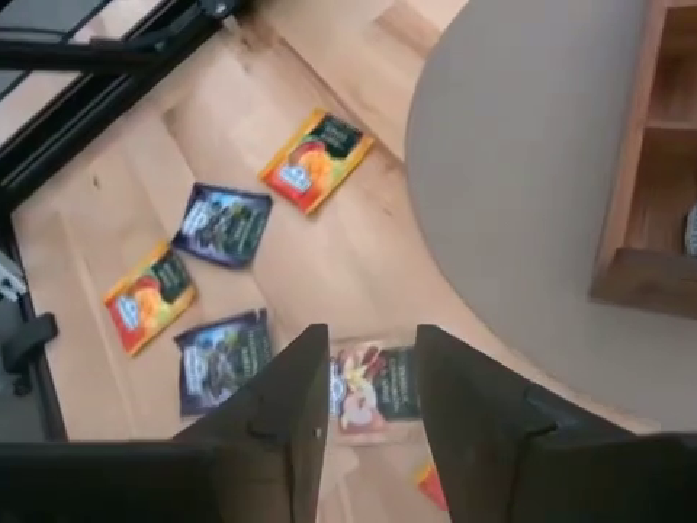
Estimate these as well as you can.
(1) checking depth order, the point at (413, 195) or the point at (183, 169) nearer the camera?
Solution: The point at (413, 195), it seems.
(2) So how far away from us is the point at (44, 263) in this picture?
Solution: The point at (44, 263) sits about 43.7 cm away.
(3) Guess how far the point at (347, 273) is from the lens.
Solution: Roughly 32.4 cm.
